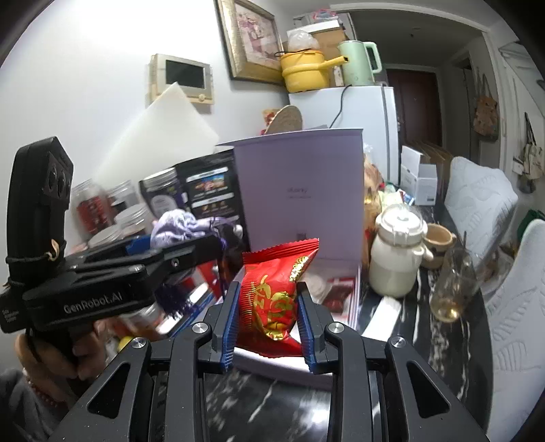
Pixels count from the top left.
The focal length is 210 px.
I'm trying to figure out if the surface at (x=257, y=335) or the surface at (x=371, y=368) is closer to the camera. Which?
Answer: The surface at (x=371, y=368)
I'm trying to figure out if the surface at (x=344, y=145) or the surface at (x=258, y=282) is closer to the camera. Which?
Answer: The surface at (x=258, y=282)
I'm trying to figure out if the surface at (x=334, y=288) or the surface at (x=383, y=202) is closer to the camera. Which?
Answer: The surface at (x=334, y=288)
How far is the surface at (x=344, y=145) away from the surface at (x=334, y=288)? A rough figure will do.
Answer: 245 millimetres
I'm wondering how far the surface at (x=371, y=368) is from the surface at (x=383, y=202). A rough figure will do.
Answer: 602 millimetres
How far does the camera sit from the surface at (x=174, y=182)? A rough figure will do.
Answer: 321 millimetres
